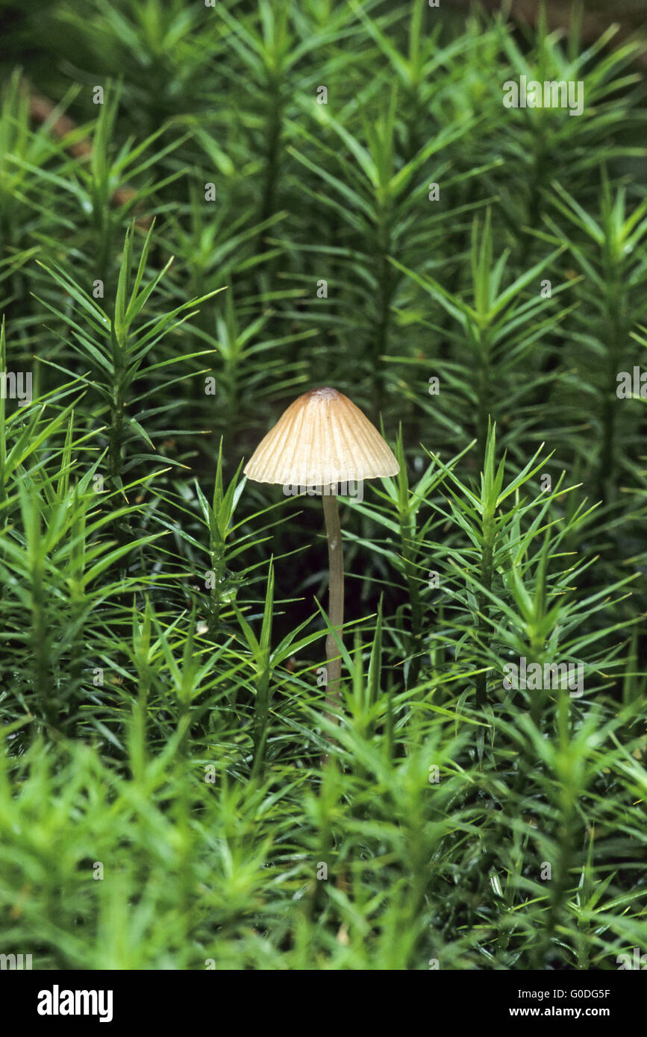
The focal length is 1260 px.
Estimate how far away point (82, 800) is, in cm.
11.5
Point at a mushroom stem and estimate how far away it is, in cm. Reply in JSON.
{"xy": [333, 596], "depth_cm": 14.6}
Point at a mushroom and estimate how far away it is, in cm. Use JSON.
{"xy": [324, 470], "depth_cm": 14.1}
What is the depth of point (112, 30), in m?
0.201
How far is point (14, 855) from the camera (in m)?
0.108
